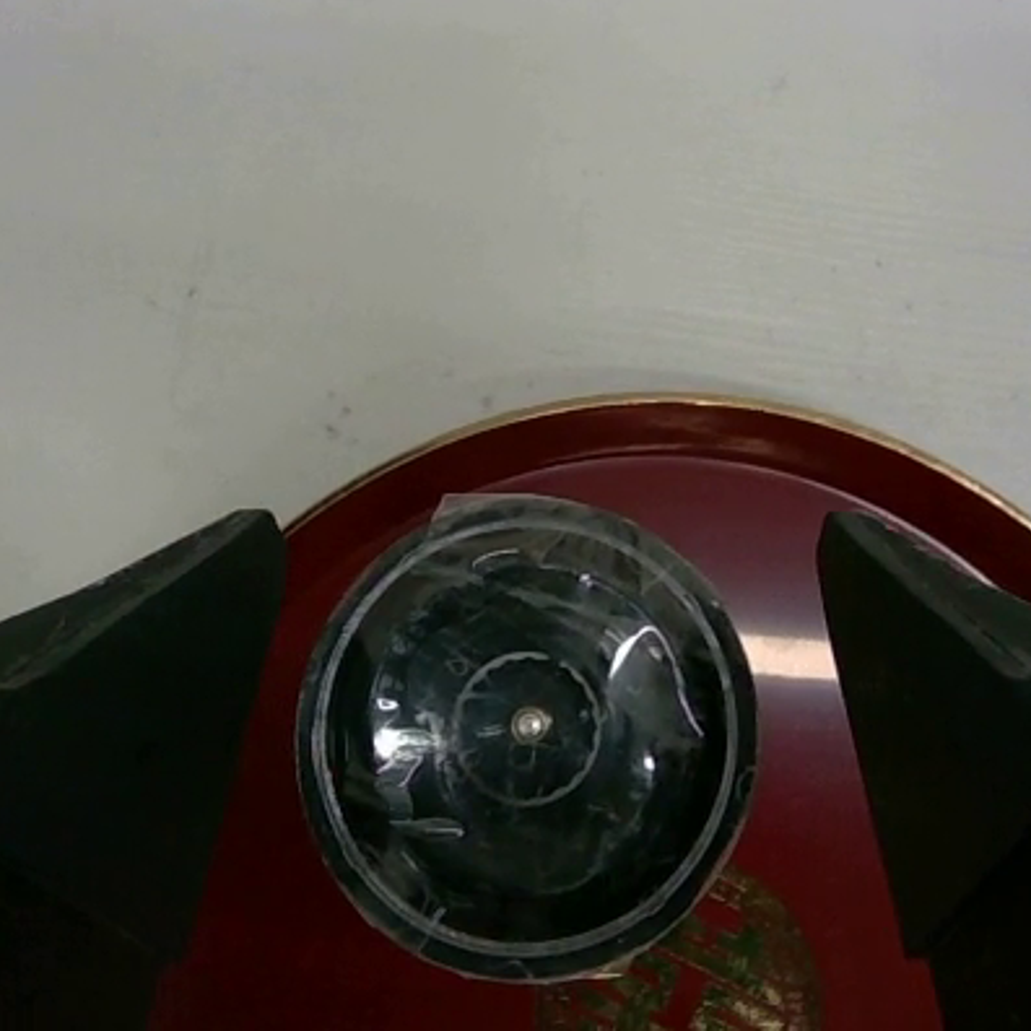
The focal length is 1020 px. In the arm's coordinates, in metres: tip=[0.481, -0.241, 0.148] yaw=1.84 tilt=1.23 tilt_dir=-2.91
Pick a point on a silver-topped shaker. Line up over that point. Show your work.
Silver-topped shaker: pixel (523, 733)
Where the gripper would land: (545, 534)
Error right in the image ~ -0.004 m
Error up in the image ~ -0.028 m
Image right, in the arm's axes = (cos(yaw), sin(yaw)) = (cos(1.84), sin(1.84)) = (-0.266, 0.964)
Image up, in the arm's axes = (-sin(yaw), cos(yaw)) = (-0.964, -0.266)
Move = error right * image right + error up * image up = -0.004 * (-0.266, 0.964) + (-0.028) * (-0.964, -0.266) = (0.028, 0.004) m
Goal = tip + move = (0.481, -0.241) + (0.028, 0.004) = (0.509, -0.237) m
Length of the move = sqrt(0.028**2 + 0.004**2) = 0.028 m
Lined up before the move (within 0.02 m)? 0.028 >= 0.02, so no
